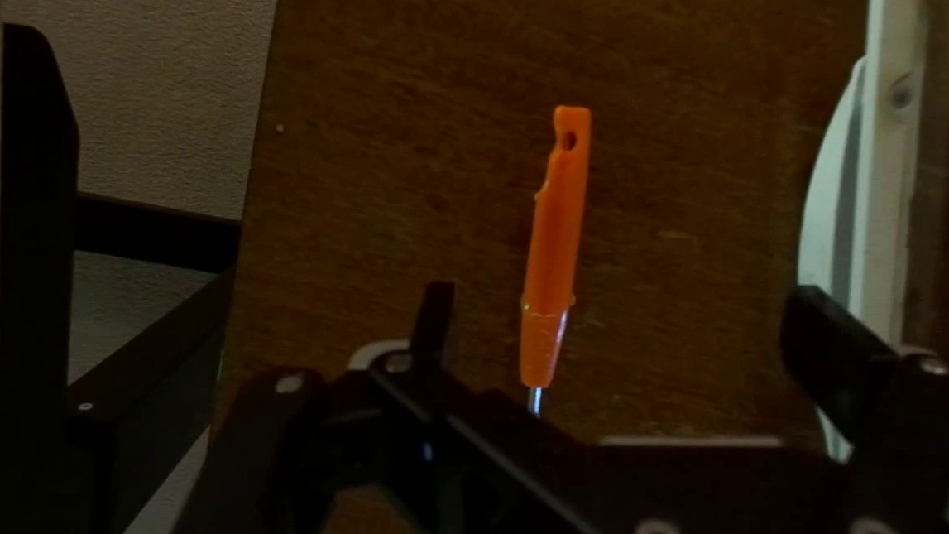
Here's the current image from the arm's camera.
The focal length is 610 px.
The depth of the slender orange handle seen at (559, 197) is 22 cm.
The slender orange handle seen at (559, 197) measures 2 cm across.
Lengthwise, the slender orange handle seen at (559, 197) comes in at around 11 cm.
